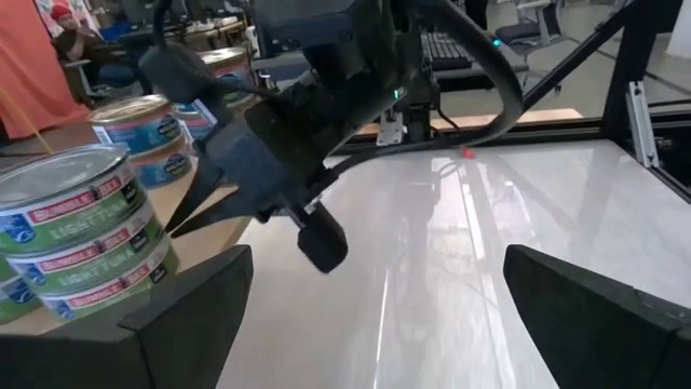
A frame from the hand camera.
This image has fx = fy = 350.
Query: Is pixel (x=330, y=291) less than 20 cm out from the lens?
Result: no
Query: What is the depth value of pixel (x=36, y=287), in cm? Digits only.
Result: 21.0
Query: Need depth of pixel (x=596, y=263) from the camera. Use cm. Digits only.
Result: 40.6
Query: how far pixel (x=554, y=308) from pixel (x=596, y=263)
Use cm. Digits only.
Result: 40.4
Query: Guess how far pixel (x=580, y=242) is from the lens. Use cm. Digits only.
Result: 43.6
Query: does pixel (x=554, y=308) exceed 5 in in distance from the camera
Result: no
